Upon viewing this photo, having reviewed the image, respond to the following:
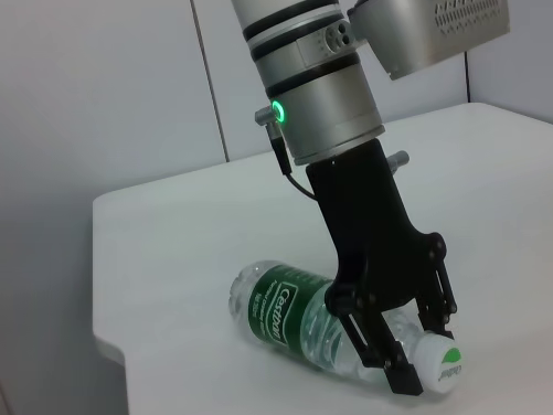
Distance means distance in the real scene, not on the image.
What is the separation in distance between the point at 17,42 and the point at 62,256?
0.299m

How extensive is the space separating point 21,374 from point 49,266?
186 millimetres

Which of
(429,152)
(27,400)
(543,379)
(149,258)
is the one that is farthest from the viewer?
(27,400)

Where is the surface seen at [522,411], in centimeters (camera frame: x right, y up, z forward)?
(14.3, -11.9, 39.1)

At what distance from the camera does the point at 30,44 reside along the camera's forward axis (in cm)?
85.5

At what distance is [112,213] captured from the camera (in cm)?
85.0

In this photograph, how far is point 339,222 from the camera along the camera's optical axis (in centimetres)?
37.1

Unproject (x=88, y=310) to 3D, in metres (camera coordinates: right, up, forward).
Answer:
(-0.277, -0.153, 0.999)

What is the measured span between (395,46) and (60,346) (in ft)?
2.690

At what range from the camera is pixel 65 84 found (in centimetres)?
88.3

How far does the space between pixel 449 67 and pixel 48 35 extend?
0.590 m

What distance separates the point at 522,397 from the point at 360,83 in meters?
0.211

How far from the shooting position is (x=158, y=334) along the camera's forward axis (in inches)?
21.54

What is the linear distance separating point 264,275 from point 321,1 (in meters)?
0.201

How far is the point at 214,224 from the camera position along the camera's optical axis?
0.754m

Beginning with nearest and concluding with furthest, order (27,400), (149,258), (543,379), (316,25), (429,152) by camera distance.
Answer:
(316,25) < (543,379) < (149,258) < (429,152) < (27,400)

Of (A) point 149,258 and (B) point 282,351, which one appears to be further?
(A) point 149,258

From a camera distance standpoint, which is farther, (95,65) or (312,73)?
(95,65)

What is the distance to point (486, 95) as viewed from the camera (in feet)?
3.371

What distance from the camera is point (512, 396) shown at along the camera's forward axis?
15.89 inches

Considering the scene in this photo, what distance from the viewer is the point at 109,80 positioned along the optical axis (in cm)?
89.7

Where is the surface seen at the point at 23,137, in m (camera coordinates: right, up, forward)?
(-0.332, 0.092, 0.893)

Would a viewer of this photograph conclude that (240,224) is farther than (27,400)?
No
